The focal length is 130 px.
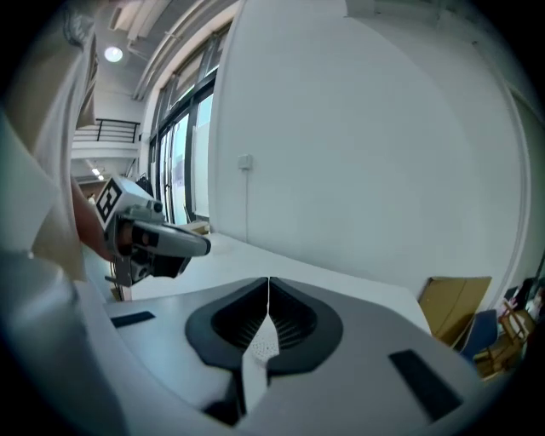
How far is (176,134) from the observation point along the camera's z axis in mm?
1660

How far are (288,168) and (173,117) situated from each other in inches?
100.86

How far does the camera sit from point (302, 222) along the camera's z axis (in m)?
0.614

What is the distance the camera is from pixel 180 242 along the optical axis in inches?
5.04

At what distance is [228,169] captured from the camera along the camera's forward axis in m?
0.794

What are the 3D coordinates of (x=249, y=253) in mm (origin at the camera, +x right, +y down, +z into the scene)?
(-117, 192, 639)

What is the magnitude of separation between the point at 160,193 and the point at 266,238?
2874mm

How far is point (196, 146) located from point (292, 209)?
64.73 inches

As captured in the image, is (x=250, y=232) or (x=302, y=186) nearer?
(x=302, y=186)

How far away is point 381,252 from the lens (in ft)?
1.492

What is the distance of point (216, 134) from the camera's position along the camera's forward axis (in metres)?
0.802

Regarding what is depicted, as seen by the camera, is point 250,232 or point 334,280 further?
point 250,232

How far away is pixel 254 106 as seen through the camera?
628mm

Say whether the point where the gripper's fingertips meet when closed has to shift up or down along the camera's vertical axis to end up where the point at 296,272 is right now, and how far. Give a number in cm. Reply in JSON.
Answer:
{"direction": "down", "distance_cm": 17.3}

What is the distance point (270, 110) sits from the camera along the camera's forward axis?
589 millimetres

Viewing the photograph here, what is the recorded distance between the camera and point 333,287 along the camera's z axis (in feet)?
1.260

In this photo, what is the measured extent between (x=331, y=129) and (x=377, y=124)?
0.204 meters

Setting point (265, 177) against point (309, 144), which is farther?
point (265, 177)

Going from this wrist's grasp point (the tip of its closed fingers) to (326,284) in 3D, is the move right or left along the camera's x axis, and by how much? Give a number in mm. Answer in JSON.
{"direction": "right", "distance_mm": 196}

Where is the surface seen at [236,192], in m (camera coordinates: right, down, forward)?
(-0.232, -0.147, 0.795)

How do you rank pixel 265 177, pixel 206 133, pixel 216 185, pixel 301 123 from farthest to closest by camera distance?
1. pixel 206 133
2. pixel 216 185
3. pixel 265 177
4. pixel 301 123

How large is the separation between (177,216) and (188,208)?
569mm

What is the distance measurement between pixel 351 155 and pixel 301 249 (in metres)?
0.496

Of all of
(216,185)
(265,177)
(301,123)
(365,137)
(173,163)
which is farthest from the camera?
(173,163)

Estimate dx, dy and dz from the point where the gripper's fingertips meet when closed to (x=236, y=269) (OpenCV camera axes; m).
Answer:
(-0.142, 0.167, 0.388)

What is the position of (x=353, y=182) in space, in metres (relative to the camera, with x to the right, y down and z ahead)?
(0.339, -0.139, 0.477)

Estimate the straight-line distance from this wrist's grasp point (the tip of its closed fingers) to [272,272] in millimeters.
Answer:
414
